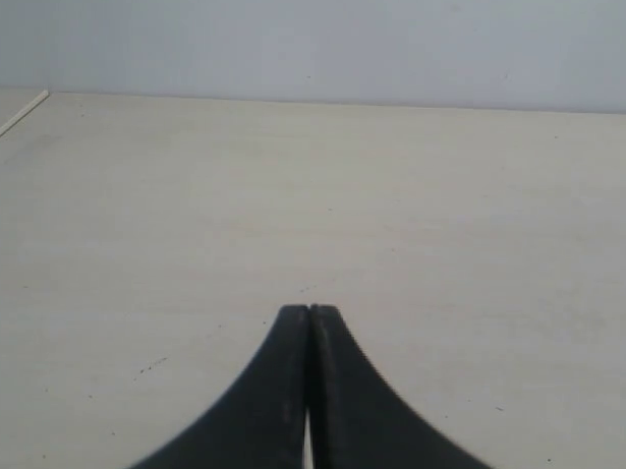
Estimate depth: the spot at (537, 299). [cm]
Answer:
37.7 cm or so.
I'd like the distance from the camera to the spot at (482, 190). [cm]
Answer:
49.3 cm, roughly.
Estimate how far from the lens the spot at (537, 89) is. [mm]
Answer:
663 mm from the camera.
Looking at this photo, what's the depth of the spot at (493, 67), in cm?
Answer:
Maybe 64.8 cm.
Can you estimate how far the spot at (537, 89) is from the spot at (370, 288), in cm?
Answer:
Around 44.5 cm, point to point.
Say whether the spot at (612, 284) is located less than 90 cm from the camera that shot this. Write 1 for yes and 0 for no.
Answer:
1
